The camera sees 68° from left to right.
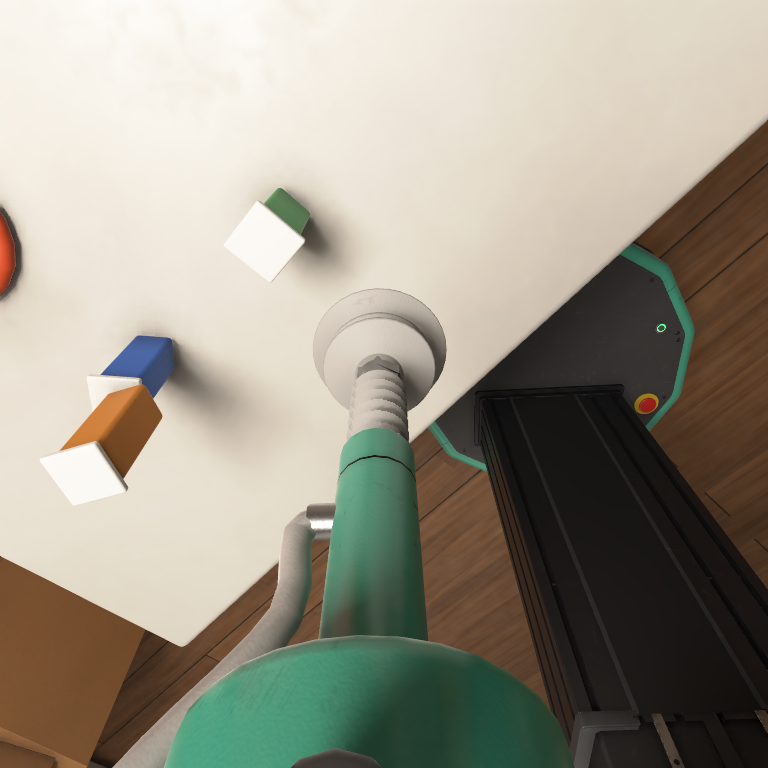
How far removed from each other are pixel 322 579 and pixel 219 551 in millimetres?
1106

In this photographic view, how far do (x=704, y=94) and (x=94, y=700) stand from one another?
1767 millimetres

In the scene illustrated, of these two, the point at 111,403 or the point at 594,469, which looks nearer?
the point at 111,403

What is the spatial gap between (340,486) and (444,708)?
0.216 ft

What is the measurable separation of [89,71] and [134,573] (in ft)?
1.836

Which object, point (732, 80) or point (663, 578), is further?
point (663, 578)

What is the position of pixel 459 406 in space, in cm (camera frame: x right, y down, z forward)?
(15.3, 4.6, 114.6)

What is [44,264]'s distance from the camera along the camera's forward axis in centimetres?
52.2

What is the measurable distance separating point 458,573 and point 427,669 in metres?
1.760

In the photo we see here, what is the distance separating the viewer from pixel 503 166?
48.3 centimetres

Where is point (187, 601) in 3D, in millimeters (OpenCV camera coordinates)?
(-256, 284, 737)

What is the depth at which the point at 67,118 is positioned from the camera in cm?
46.4

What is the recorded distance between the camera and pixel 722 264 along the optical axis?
1.263 m

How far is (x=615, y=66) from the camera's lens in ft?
1.469

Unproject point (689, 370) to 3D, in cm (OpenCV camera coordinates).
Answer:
(75.1, -3.3, 139.0)

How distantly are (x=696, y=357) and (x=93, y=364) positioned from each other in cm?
132.4

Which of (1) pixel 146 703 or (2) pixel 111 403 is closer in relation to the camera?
(2) pixel 111 403

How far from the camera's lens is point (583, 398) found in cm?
110.2

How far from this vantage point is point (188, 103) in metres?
0.459

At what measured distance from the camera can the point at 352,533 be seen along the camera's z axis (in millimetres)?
103

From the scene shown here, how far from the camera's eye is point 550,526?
2.626 ft

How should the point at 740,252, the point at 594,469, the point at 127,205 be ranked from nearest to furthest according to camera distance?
the point at 127,205
the point at 594,469
the point at 740,252

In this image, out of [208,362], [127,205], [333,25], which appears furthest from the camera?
[208,362]
